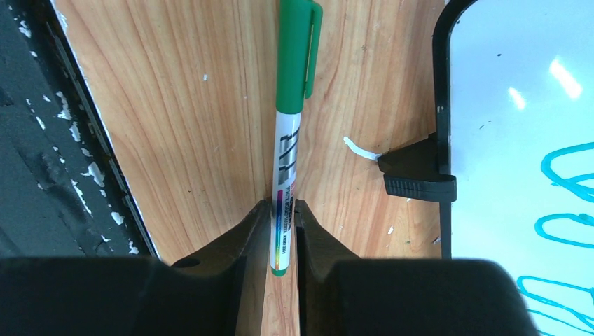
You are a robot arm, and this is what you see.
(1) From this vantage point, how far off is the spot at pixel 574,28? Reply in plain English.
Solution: Measured from the camera, the spot at pixel 574,28 is 8.2 centimetres away.
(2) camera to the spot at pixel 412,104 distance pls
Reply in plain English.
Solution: The spot at pixel 412,104 appears at a camera distance of 14.6 centimetres.
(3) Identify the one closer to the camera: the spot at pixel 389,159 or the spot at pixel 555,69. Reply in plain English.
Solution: Of the two, the spot at pixel 389,159 and the spot at pixel 555,69, the one nearest the camera is the spot at pixel 555,69.
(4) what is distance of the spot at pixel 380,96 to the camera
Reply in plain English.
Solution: The camera is separated from the spot at pixel 380,96 by 13.8 centimetres.
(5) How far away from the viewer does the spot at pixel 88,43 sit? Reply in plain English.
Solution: Along the camera's viewing axis, the spot at pixel 88,43 is 9.3 centimetres out.
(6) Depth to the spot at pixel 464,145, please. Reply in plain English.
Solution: The distance from the camera to the spot at pixel 464,145 is 12.6 centimetres.
